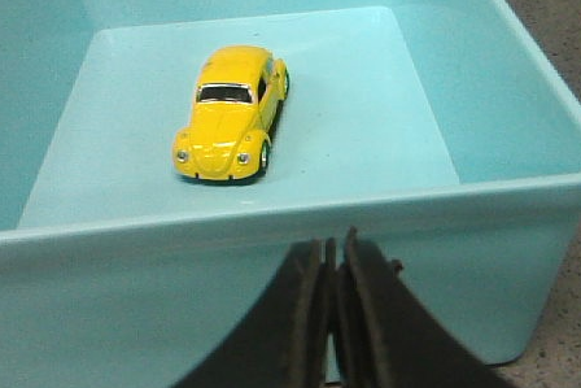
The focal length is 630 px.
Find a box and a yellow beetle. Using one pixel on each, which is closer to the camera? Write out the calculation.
Box: pixel (79, 274), depth ≈ 18.0 cm
Yellow beetle: pixel (223, 144), depth ≈ 31.9 cm
Comparison: 18.0 < 31.9
Answer: box
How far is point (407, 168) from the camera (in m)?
0.334
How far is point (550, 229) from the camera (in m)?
0.189
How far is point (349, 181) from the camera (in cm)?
32.8
